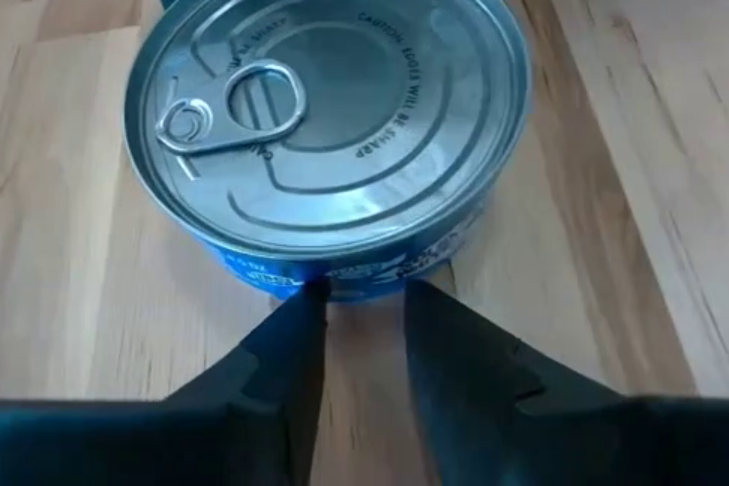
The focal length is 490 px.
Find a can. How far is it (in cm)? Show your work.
Position in the image: (327, 93)
Edge pixels: (125, 123), (522, 123)
Size in the image = 522 - 125 = 397 px
Actual size ≈ 7.6 cm
Depth = focal length × actual size / size in the image = 490 × 7.6 / 397 = 9.4 cm
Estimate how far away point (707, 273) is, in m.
0.11
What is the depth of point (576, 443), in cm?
4.6
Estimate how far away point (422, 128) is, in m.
0.09
